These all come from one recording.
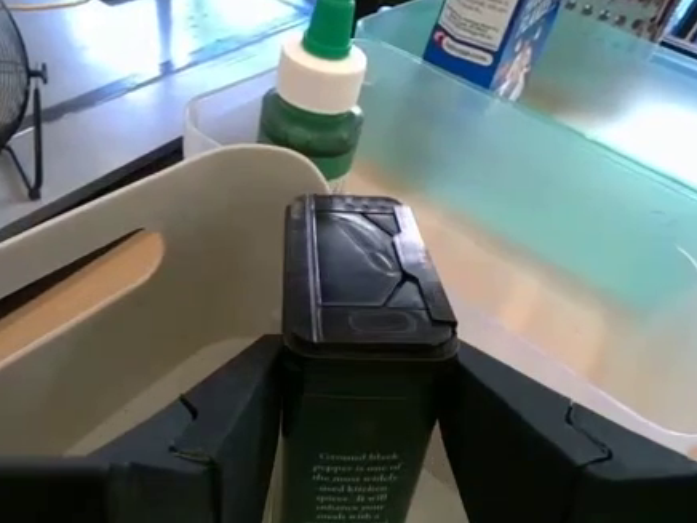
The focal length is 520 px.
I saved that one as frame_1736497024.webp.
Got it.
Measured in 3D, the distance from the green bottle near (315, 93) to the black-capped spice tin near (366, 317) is 9 cm.
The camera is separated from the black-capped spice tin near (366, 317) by 9 cm.
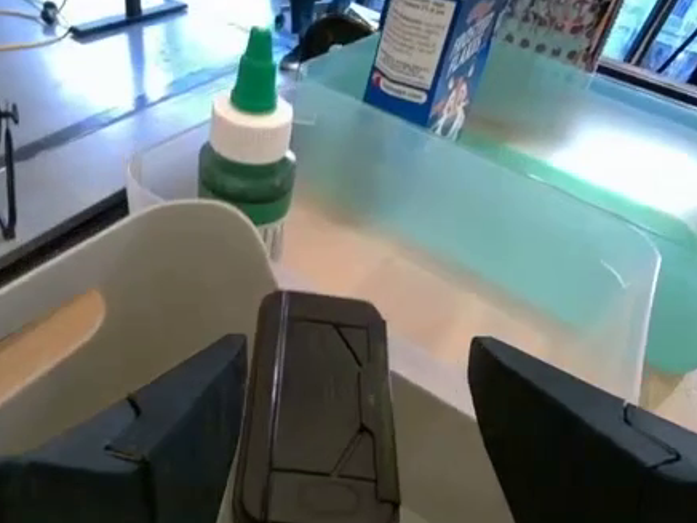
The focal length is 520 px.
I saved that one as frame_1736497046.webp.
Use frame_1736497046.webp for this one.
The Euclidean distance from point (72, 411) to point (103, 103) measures 217 cm.
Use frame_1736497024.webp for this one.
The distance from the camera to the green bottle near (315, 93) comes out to 16 cm.
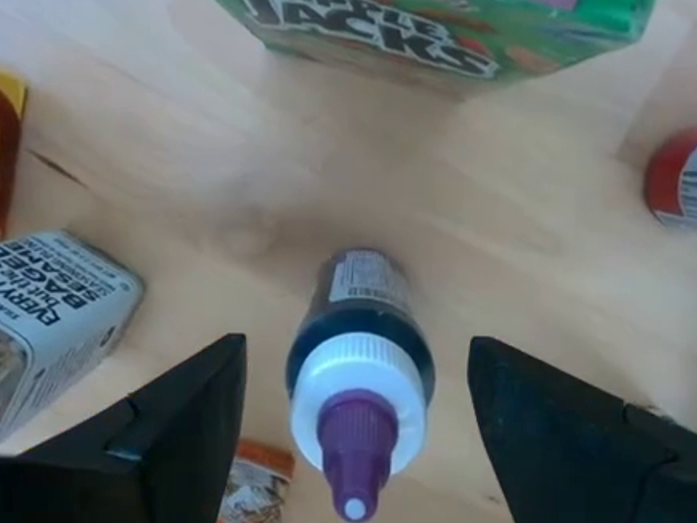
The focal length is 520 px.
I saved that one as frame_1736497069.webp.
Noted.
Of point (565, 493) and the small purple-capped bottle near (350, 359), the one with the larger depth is the small purple-capped bottle near (350, 359).
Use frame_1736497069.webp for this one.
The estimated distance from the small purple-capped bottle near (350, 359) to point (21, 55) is 17 cm.
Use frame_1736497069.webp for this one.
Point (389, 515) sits 21 cm from the camera.
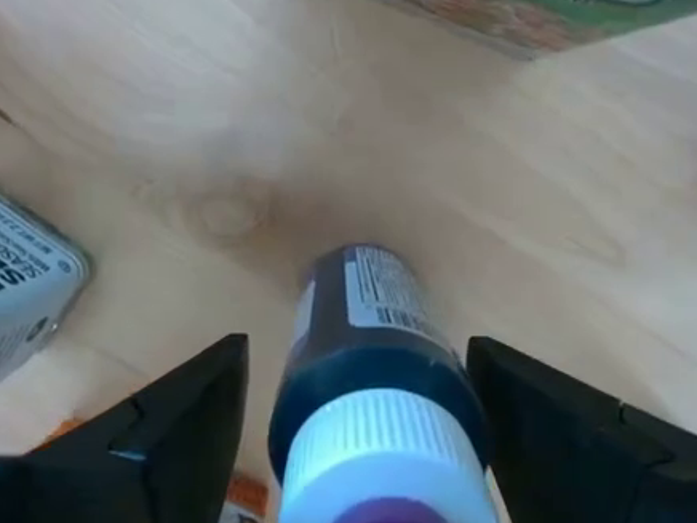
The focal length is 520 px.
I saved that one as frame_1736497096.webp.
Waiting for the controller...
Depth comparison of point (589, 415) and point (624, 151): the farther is point (624, 151).
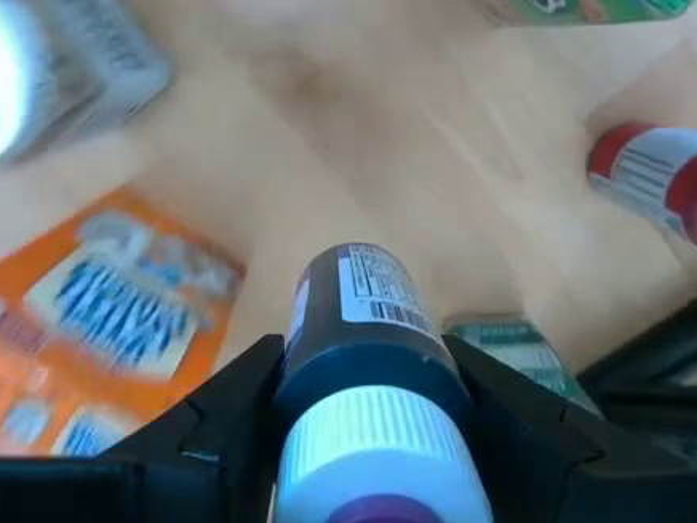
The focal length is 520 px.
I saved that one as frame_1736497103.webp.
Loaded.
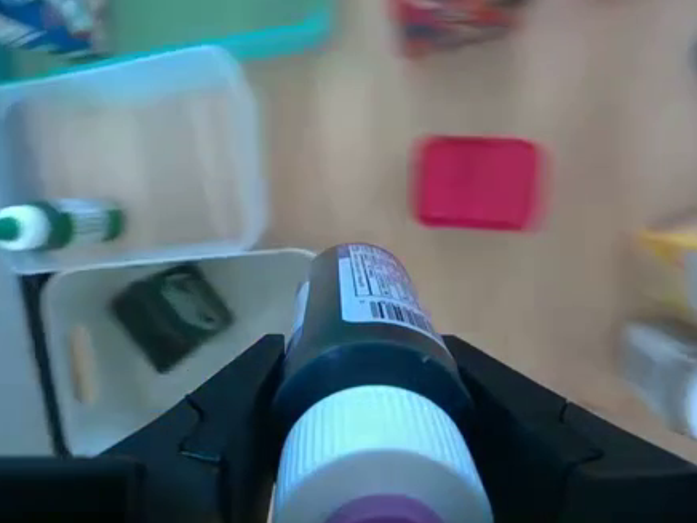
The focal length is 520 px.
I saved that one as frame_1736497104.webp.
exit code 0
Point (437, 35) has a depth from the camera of 32 cm.
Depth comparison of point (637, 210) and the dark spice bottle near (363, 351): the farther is point (637, 210).
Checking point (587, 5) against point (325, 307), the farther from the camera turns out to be point (587, 5).
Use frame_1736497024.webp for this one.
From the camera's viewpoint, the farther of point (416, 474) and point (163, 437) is point (416, 474).
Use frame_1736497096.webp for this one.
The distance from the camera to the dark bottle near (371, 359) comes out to 8 cm.
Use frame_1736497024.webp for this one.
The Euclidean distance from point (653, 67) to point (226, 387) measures 39 cm.
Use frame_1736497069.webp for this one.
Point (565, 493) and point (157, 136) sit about 17 cm from each other.
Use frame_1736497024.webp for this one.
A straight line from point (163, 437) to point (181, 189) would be 9 cm long.
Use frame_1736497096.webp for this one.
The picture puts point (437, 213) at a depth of 15 cm.
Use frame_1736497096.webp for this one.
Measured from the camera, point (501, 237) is 15 cm away.
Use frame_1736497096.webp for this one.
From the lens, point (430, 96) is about 14 cm away.
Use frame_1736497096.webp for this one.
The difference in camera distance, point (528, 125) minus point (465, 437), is 7 cm.
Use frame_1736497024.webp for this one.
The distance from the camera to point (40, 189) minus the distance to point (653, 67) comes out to 104 cm.
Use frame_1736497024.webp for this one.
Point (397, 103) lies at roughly 26 cm from the camera.
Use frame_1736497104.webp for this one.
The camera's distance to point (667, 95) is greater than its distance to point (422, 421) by 26 cm.
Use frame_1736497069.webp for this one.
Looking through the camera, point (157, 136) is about 19 cm away.
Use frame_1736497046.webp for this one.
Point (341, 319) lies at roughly 13 cm from the camera.
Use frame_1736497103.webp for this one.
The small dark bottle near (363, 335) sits 8 cm from the camera.
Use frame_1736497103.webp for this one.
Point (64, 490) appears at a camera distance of 3 cm.
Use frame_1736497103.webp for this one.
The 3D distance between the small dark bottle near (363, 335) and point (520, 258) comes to 19 cm.
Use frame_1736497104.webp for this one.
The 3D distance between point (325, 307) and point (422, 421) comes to 4 cm.
